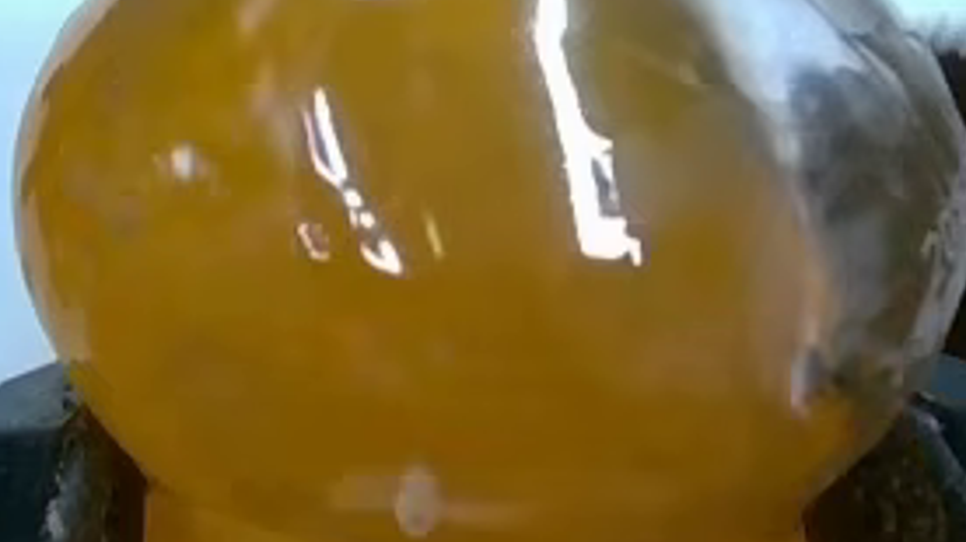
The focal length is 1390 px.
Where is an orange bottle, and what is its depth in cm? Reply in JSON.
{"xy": [495, 190], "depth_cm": 6.9}
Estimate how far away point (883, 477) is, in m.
0.080
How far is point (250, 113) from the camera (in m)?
0.073
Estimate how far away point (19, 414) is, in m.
0.085
